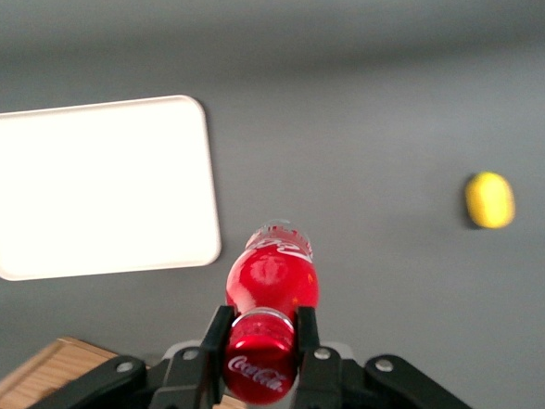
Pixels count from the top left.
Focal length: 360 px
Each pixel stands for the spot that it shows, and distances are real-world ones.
What's the spatial distance between point 451,235 and point 480,293?
Answer:
About 11.3 cm
Work out how far point 437,148 is from the camera's viewpoint.
Answer:
About 53.8 cm
How far away does point 355,324 sit from the point where this was shot?
Answer:
About 58.6 cm
Tell me the distance between the camera and point 469,164.
Answer:
About 54.0 cm
